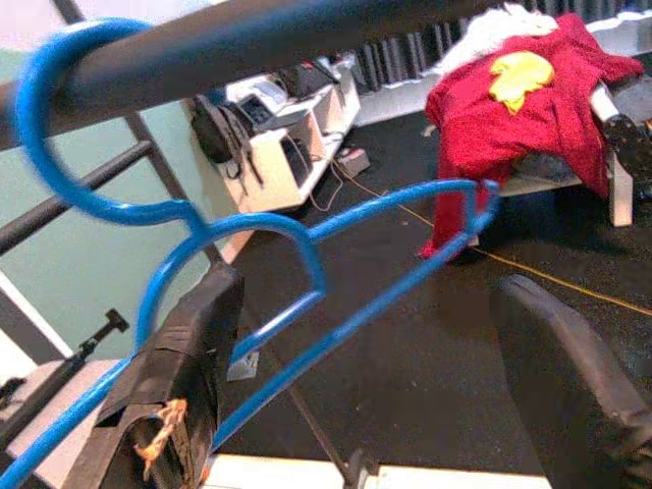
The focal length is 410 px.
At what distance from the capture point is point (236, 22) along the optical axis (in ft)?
0.281

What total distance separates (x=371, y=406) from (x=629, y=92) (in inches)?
39.21

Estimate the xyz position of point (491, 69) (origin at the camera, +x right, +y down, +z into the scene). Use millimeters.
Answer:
(497, -518, 1242)

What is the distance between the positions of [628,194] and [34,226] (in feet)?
4.567

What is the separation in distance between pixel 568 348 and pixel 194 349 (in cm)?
6.7

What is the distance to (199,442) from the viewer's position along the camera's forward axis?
0.069 m

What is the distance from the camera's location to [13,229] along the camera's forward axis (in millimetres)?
273

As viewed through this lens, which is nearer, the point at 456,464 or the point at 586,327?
the point at 586,327

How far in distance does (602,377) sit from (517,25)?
1611 millimetres

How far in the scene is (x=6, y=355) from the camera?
40.73 inches

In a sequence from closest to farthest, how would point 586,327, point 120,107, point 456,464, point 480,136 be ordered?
1. point 586,327
2. point 120,107
3. point 456,464
4. point 480,136

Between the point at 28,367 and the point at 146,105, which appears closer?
the point at 146,105

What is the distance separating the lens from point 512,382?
9.3 centimetres

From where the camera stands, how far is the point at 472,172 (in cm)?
108.5

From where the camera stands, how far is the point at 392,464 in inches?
35.17

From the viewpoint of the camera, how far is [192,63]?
9.0 centimetres

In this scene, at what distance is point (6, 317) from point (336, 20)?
128.6 centimetres

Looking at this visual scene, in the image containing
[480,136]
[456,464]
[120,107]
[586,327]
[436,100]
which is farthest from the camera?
[436,100]

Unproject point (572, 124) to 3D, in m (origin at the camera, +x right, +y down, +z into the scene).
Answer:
(0.595, -0.283, 0.999)

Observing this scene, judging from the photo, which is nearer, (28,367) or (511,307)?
(511,307)

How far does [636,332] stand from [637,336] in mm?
13

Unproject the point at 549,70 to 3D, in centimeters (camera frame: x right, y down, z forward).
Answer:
(60.9, -46.6, 112.4)

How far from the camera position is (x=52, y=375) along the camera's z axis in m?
0.932
